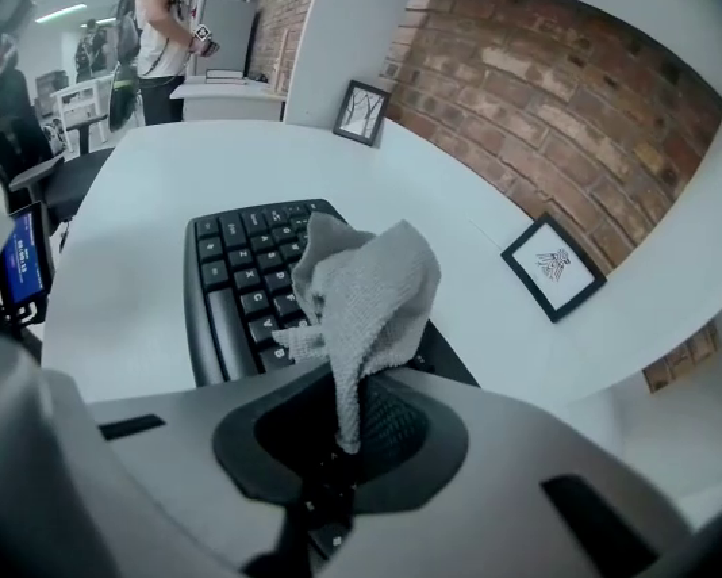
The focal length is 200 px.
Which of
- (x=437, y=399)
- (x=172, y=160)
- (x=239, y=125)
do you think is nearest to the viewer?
(x=437, y=399)

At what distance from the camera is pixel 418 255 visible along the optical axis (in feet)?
0.358

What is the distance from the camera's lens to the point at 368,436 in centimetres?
9.3

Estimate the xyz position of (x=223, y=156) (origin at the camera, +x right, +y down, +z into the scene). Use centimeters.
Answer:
(-20.4, -19.1, 22.6)

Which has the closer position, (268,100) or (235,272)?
(235,272)

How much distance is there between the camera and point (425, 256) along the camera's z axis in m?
0.110

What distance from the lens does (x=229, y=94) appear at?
21.97 inches

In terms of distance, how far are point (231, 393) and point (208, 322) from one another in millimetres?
63

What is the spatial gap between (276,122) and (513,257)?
1.983ft

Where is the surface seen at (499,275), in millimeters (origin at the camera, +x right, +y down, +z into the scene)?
(218, -16, 288)

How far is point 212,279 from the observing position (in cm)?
11.8

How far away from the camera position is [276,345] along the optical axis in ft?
0.367

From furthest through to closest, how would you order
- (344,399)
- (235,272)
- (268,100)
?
(268,100) > (235,272) > (344,399)

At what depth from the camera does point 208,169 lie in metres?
0.199

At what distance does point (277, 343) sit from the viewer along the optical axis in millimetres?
113

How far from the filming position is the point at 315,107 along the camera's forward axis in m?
0.396

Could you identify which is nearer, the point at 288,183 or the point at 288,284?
the point at 288,284

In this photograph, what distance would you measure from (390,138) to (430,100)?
0.514 feet

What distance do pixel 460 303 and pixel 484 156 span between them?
386mm

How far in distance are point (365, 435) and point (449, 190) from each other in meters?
0.450

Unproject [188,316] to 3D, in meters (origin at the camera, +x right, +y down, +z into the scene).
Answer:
(-0.109, 0.020, 0.107)

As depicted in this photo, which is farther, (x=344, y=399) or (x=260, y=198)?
(x=260, y=198)

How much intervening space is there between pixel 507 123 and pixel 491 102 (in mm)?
64
